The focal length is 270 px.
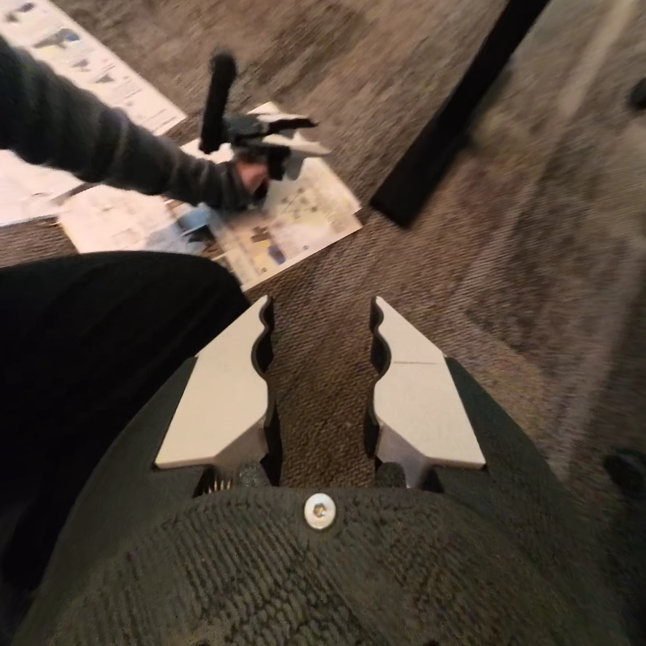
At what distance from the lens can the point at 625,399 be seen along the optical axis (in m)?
0.521

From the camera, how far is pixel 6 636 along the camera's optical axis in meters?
0.233

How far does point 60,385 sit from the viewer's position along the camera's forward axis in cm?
25.8

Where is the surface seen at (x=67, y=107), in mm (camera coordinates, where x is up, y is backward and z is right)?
(226, -284, -268)

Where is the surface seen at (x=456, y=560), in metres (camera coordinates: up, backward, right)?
(-0.039, -0.044, 0.022)

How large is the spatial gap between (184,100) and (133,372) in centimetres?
53.9

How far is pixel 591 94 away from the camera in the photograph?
701mm

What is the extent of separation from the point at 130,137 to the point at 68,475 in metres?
0.383

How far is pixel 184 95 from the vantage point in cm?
52.4

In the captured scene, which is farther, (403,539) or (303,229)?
(303,229)

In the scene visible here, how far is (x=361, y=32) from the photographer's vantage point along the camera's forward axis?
627mm

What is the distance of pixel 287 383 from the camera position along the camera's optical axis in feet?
1.447

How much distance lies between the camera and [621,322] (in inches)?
21.97

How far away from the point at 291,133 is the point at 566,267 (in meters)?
0.611

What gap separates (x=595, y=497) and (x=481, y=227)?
529 millimetres

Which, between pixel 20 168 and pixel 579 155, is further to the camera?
pixel 579 155

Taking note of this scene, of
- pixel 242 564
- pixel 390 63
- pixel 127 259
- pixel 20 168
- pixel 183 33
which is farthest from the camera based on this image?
pixel 390 63

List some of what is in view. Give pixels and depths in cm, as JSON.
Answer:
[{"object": "dark trouser leg", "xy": [87, 332], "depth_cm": 26.7}]
